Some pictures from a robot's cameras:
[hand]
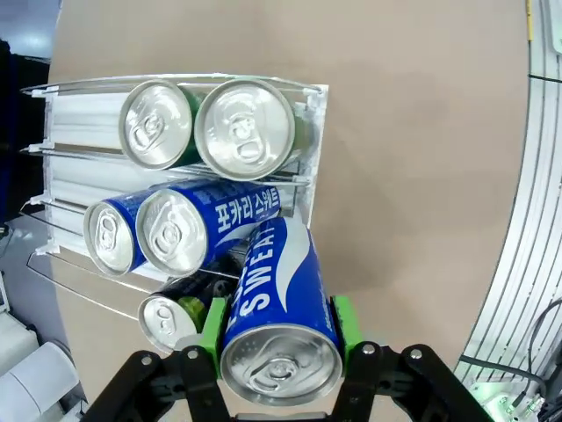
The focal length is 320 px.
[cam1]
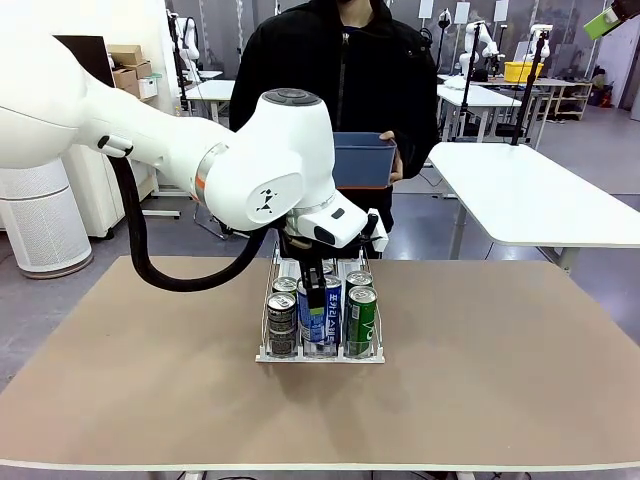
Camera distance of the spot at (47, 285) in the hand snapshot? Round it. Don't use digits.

Sixty-five inches

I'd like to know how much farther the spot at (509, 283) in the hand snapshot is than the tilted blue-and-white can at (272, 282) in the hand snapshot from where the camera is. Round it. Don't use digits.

Eleven inches

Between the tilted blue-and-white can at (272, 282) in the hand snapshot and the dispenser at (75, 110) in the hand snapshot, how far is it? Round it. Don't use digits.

Fourteen inches

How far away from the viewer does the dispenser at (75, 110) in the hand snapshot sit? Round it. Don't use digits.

Thirteen inches

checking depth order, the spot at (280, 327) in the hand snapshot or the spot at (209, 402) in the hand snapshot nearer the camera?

The spot at (209, 402) in the hand snapshot

